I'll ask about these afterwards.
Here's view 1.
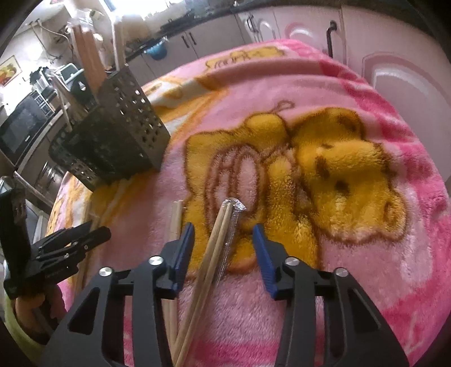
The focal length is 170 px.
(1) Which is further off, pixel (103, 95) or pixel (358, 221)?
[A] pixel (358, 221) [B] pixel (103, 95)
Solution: [B]
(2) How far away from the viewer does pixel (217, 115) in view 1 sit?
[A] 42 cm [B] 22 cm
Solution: [B]
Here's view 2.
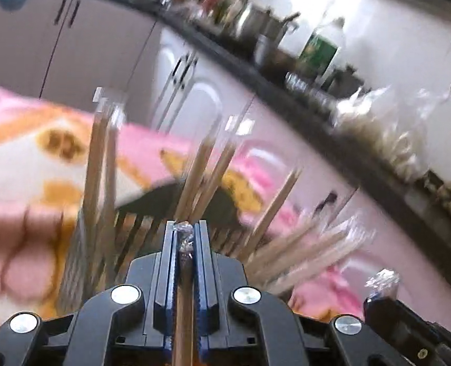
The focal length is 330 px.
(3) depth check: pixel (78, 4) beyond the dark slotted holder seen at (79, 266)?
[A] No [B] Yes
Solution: [B]
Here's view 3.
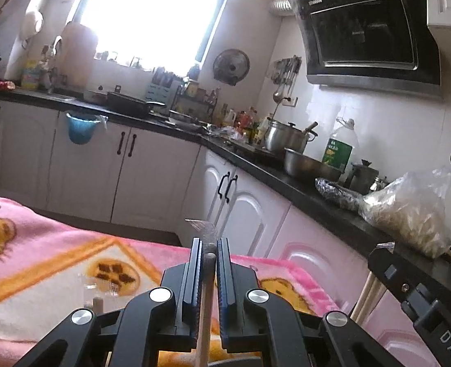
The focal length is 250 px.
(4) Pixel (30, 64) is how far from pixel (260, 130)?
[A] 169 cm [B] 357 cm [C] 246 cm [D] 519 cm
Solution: [A]
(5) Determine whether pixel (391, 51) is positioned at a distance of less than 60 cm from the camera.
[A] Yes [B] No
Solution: [B]
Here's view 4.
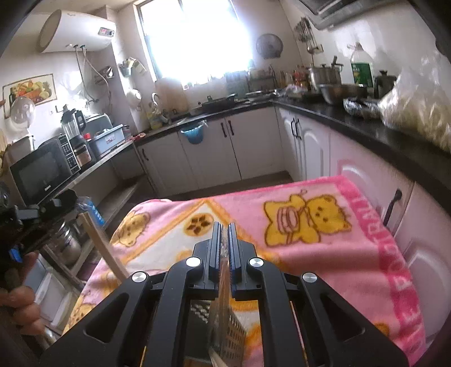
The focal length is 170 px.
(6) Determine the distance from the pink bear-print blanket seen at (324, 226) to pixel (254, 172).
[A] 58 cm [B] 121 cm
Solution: [B]
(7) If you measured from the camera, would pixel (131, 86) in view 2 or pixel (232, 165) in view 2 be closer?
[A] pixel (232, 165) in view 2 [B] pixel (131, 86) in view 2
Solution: [A]
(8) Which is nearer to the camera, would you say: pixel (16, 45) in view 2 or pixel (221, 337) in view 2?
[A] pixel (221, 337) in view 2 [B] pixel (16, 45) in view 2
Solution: [A]
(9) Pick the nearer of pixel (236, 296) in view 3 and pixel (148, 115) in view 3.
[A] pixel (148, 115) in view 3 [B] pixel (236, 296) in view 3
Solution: [B]
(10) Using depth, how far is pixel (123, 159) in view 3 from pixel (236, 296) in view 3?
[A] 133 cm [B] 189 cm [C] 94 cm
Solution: [A]
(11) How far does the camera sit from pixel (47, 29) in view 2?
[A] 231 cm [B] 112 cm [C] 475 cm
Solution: [B]
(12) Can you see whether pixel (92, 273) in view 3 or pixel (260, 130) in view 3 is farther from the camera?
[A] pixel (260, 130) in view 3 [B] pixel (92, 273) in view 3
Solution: [A]
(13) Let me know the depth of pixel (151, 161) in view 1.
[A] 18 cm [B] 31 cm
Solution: [A]
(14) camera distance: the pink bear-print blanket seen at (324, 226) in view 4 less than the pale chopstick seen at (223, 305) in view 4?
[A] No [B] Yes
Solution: [A]
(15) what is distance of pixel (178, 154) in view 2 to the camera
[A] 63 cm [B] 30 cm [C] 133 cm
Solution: [A]
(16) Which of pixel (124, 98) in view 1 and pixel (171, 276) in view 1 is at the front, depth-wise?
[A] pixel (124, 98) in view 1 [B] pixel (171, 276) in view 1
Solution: [B]
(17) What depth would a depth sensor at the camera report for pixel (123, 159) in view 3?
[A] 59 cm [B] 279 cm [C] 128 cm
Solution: [C]
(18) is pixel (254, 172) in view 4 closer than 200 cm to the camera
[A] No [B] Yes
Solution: [B]
